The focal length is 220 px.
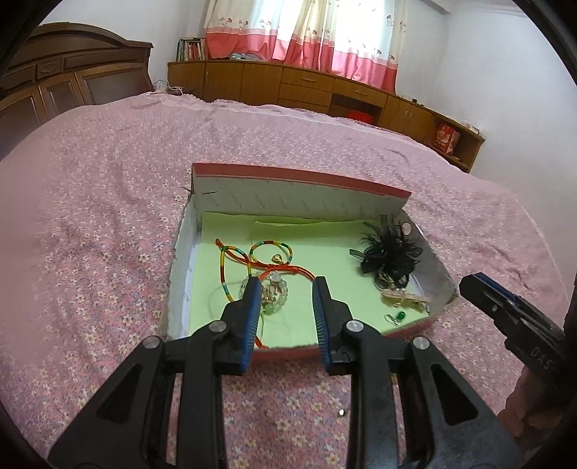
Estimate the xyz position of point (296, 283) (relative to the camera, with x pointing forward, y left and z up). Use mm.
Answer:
(219, -11, -53)

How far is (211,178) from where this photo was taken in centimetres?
21.1

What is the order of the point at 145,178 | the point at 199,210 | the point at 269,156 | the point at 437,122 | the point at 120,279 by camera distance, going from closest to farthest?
the point at 120,279 → the point at 199,210 → the point at 145,178 → the point at 269,156 → the point at 437,122

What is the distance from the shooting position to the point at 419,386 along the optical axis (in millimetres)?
45

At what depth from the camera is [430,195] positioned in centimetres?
42.4

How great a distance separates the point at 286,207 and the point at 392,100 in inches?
92.43

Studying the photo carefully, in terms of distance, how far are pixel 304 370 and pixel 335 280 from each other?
105 mm

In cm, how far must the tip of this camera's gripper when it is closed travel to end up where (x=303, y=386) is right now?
9.4

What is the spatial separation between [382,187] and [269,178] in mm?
139

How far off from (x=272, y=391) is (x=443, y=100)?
3041 millimetres

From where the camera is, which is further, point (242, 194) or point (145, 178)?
point (145, 178)

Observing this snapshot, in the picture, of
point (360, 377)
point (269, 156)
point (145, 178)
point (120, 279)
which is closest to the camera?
point (360, 377)

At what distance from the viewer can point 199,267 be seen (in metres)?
0.213

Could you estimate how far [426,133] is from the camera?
69.96 inches

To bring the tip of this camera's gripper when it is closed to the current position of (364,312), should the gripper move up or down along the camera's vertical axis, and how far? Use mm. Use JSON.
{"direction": "down", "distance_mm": 49}

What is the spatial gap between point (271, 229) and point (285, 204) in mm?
34

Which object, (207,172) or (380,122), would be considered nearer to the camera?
(207,172)

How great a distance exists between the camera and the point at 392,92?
6.569ft

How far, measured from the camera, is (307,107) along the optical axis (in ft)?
6.280

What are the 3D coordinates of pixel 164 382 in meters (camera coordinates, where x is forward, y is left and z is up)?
(0.054, 0.041, -0.052)

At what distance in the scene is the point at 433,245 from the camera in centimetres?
30.4

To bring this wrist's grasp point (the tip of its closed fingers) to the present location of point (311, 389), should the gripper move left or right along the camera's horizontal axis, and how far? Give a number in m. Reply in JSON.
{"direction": "right", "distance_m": 0.022}

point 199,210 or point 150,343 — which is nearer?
point 150,343

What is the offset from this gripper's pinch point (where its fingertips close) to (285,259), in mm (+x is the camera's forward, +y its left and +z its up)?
(110, -1, 4)

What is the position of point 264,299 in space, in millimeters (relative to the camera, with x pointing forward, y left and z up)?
(191, 19, -61)

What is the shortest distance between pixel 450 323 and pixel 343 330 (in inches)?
9.29

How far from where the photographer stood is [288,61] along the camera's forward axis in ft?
6.032
